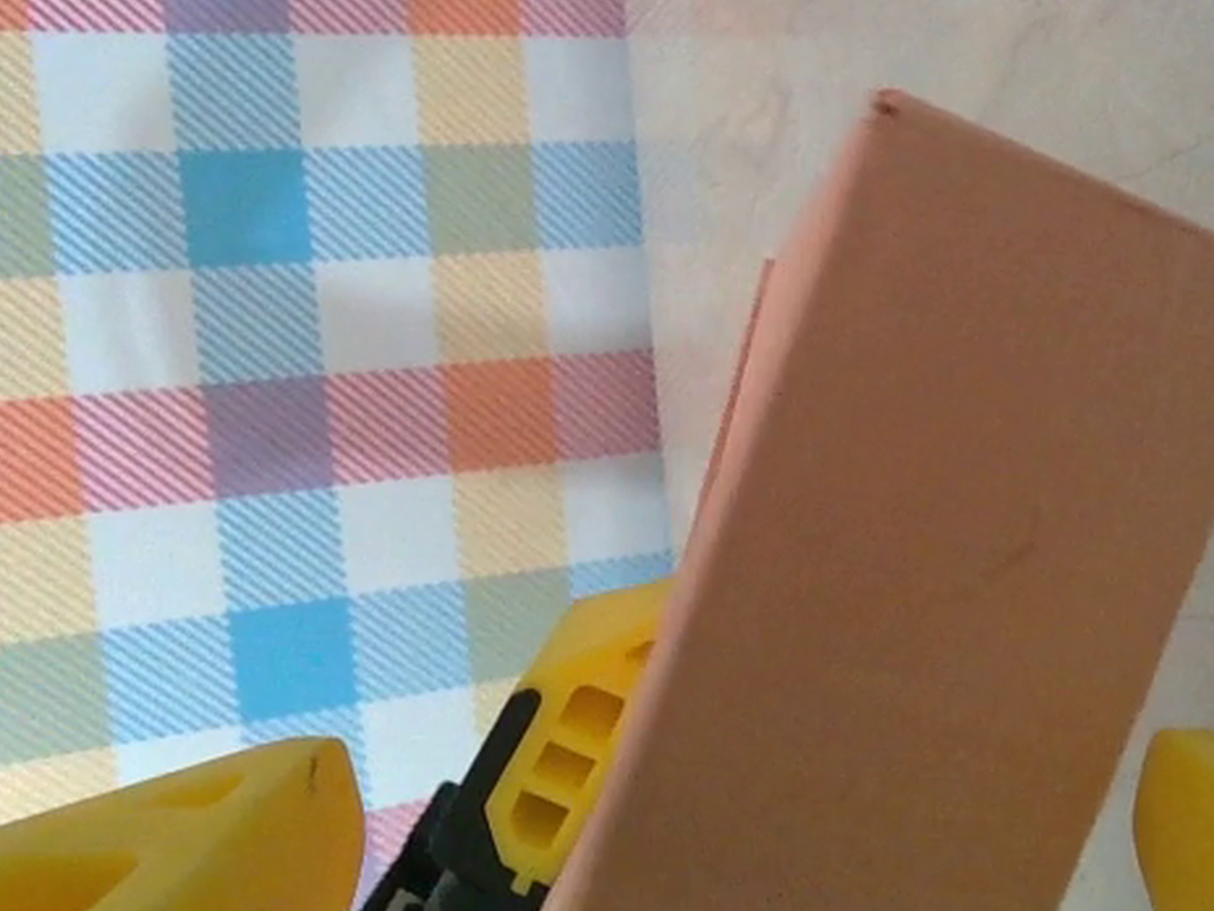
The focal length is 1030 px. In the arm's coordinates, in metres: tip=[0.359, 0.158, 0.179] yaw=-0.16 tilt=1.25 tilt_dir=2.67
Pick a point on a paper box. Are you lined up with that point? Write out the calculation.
Paper box: at (951, 606)
Going straight down, the gripper lands at: (744, 786)
Error right in the picture ≈ 0.009 m
Error up in the picture ≈ 0.018 m
Picture right, in the arm's axes = (cos(yaw), sin(yaw)) = (cos(-0.16), sin(-0.16)) = (0.987, -0.159)
Picture up, in the arm's axes = (-sin(yaw), cos(yaw)) = (0.159, 0.987)
Move = error right × picture right + error up × picture up = 0.009 × (0.987, -0.159) + 0.018 × (0.159, 0.987) = (0.012, 0.016) m
Target = tip + move = (0.359, 0.158) + (0.012, 0.016) = (0.371, 0.174) m
Distance to move = √(0.012² + 0.016²) = 0.02000 m
Lined up (within 0.02 m)? 0.02000 ≥ 0.02, so no
